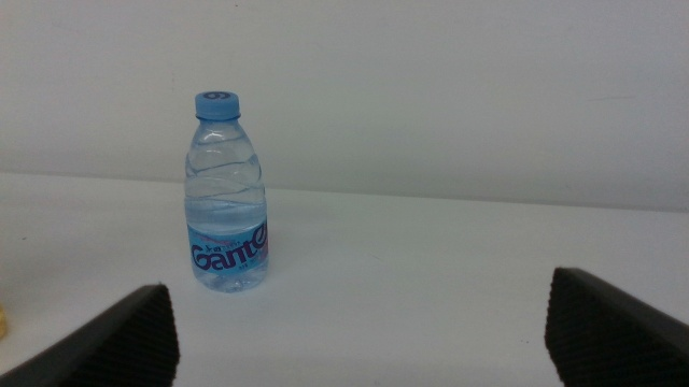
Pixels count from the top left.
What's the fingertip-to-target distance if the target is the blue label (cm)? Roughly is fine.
31
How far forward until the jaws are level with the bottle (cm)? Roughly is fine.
27
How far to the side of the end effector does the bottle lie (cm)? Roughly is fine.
left by 10
